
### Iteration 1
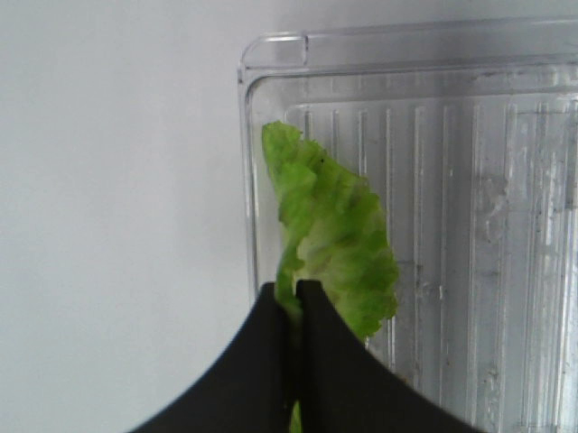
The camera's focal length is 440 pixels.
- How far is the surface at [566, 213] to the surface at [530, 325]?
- Looks like 47 mm.
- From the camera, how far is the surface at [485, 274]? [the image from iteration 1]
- Approximately 182 mm.

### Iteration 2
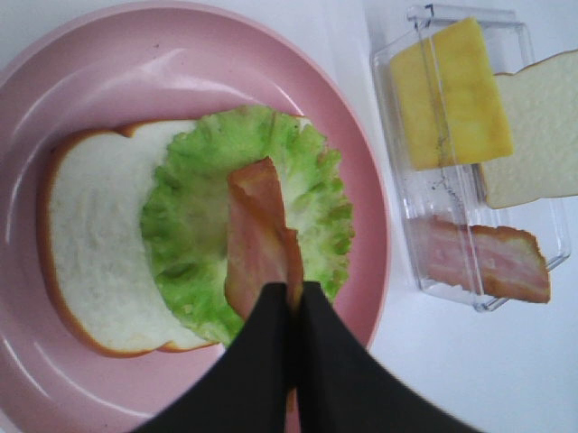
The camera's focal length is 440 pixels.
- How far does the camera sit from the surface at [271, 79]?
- Approximately 238 mm.
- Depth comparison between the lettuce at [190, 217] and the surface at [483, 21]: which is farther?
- The surface at [483, 21] is farther.
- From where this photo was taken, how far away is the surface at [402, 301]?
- It's 312 mm away.
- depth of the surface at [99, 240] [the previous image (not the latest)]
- Roughly 198 mm.
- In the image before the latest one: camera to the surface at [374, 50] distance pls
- Roughly 174 mm from the viewpoint.
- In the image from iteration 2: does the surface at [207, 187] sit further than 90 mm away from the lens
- yes
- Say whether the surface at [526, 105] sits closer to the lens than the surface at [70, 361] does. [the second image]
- no
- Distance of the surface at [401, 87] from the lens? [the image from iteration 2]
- 298 mm from the camera.
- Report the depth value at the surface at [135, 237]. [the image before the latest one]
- Close to 196 mm.
